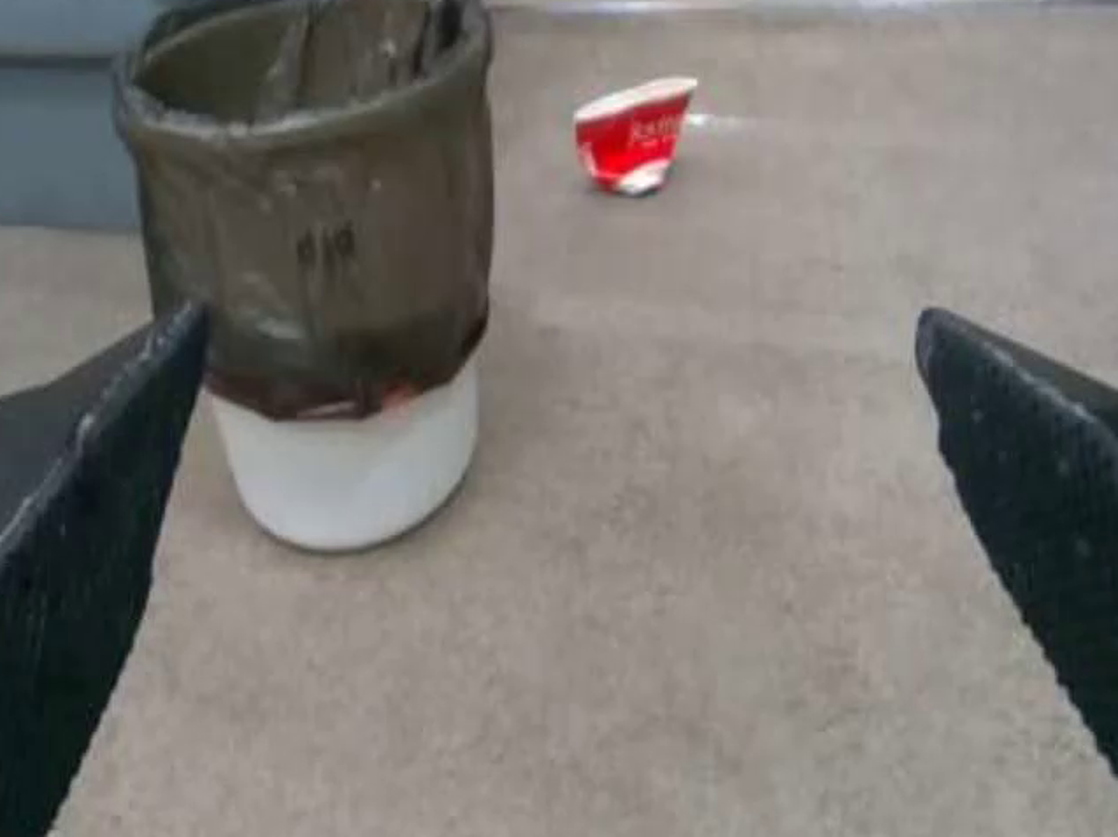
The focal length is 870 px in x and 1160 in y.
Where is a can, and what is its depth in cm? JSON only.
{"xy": [327, 274], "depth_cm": 50.3}
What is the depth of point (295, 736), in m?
0.497
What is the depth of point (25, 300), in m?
0.917
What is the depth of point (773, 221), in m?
0.903
